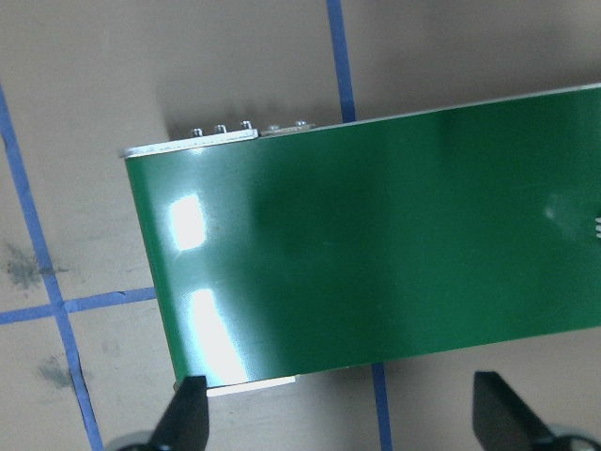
What's the length of the vector from point (469, 127) to point (270, 271)? Give it in cm. -> About 14.4 centimeters
what is distance of point (277, 415) to the camera
Give it in cm. -> About 36.2 centimeters
Now find how far point (496, 63) is from point (439, 260). Give it in cm. -> About 15.6 centimeters
What's the range from the camera to point (286, 217)? Give it in cm. -> About 25.8 centimeters
Who's farther from the camera here, point (496, 63) or point (270, 271)? -> Point (496, 63)
What is the true 3D distance from point (286, 217) to point (277, 415)? Give it in cm. -> About 19.5 centimeters
Tell me the distance between the camera and point (191, 347). Give it in cm. -> About 27.0 centimeters
At what distance from the camera does point (469, 127) appear? Give it in cm. -> About 25.2 centimeters
